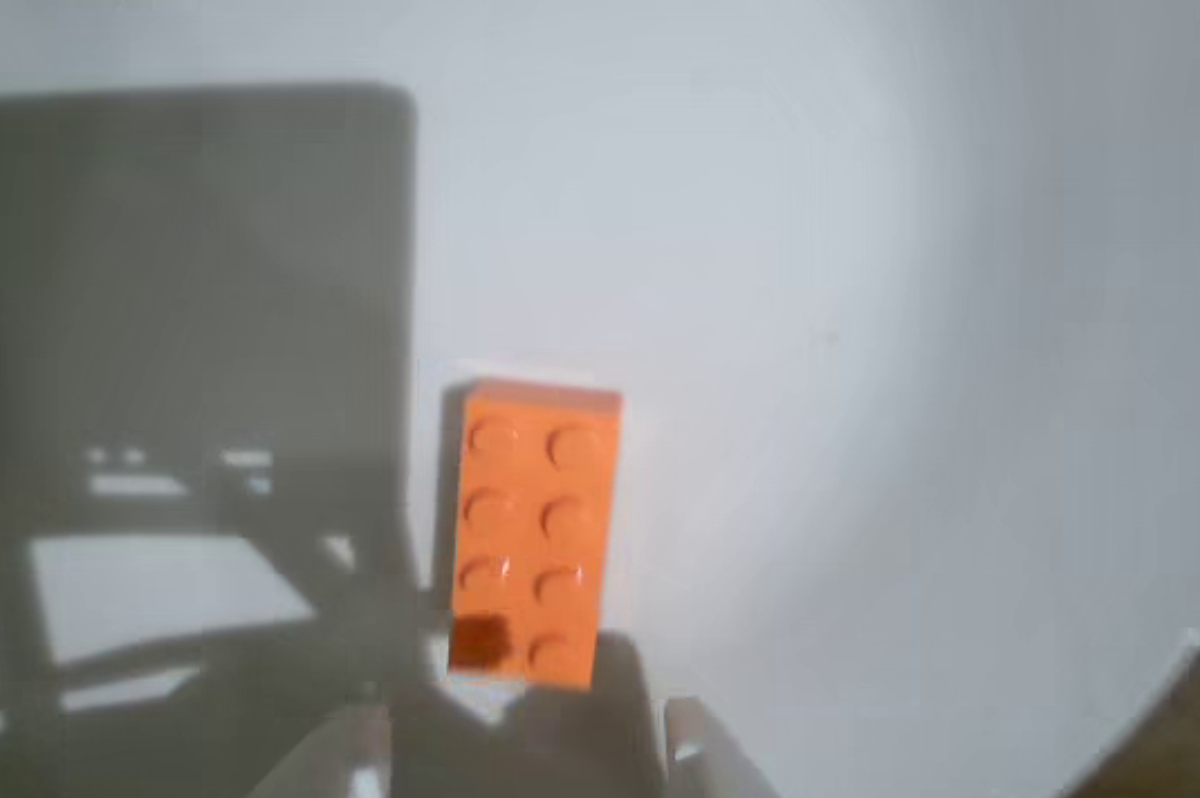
- Which direction on screen, down or up, brings the orange lego block at pixel (x=539, y=536) to the white plate at pixel (x=922, y=305)? Answer in JSON.
- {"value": "up"}
- Would a 3.4 cm gap between the fingers be too small for the orange lego block at pixel (x=539, y=536)? Answer in JSON.
- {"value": false}
- Where the orange lego block at pixel (x=539, y=536) is the reference, is the white plate at pixel (x=922, y=305) right or left of it in the photo? Answer in JSON.
- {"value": "right"}
